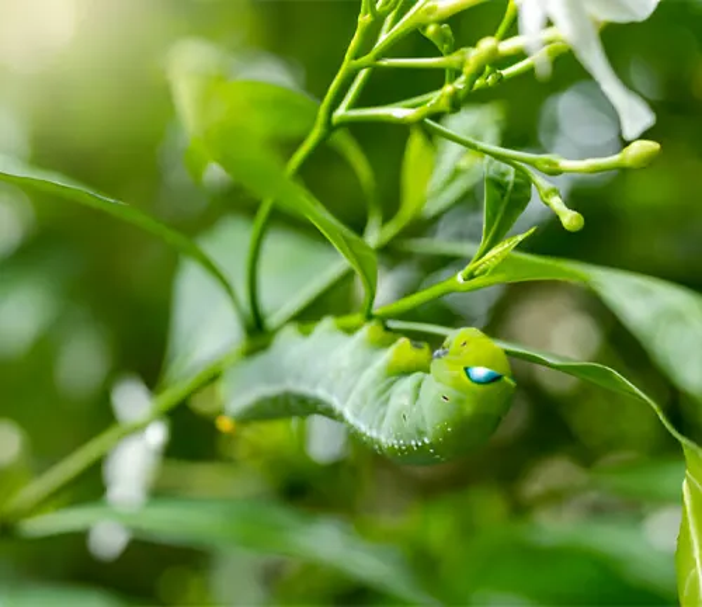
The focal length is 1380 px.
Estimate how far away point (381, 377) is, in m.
0.22
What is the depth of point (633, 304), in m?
0.24
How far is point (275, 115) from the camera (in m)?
0.26
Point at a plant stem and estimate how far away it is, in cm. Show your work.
Position in the image: (299, 160)
Endpoints: (252, 321), (367, 14)
Span in pixels = √((367 - 252)² + (321 - 14)²) = 328 px
True span ≈ 5.0 cm
Distance from the camera = focal length · true span / span in pixels = 1380 · 5.0 / 328 = 21.0 cm
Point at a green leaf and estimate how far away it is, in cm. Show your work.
Position in the image: (270, 172)
Endpoints: (211, 90), (374, 295)
Span in pixels = √((374 - 211)² + (295 - 90)²) = 262 px
True span ≈ 3.8 cm
Distance from the camera = focal length · true span / span in pixels = 1380 · 3.8 / 262 = 20.0 cm
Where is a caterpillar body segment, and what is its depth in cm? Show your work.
Position in the image: (379, 387)
Endpoints: (225, 375), (508, 398)
Span in pixels = √((508 - 225)² + (398 - 375)²) = 284 px
True span ≈ 4.5 cm
Distance from the camera = focal length · true span / span in pixels = 1380 · 4.5 / 284 = 21.9 cm
